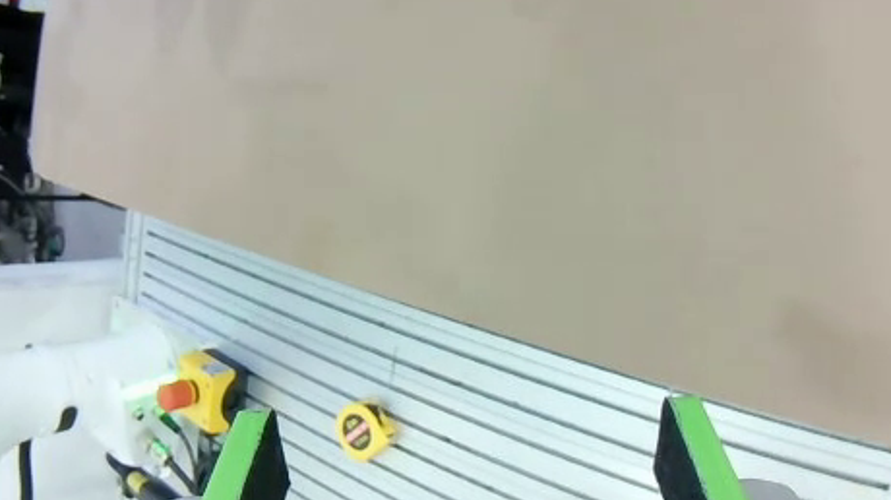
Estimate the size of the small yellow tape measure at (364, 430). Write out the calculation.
True size ≈ 5.8 cm
Opposite edges: (348, 405), (379, 452)
Apparent size = sqrt((379 - 348)^2 + (452 - 405)^2) = 56 px
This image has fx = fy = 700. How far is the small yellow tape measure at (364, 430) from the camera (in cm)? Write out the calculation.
Depth = focal length * true size / apparent size = 700 * 5.8 / 56 = 72.5 cm
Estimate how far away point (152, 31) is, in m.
0.693
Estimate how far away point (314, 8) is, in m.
0.558
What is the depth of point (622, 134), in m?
0.420
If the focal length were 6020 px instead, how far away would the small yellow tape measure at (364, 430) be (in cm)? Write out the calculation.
Depth = focal length * true size / apparent size = 6020 * 5.8 / 56 = 623.5 cm
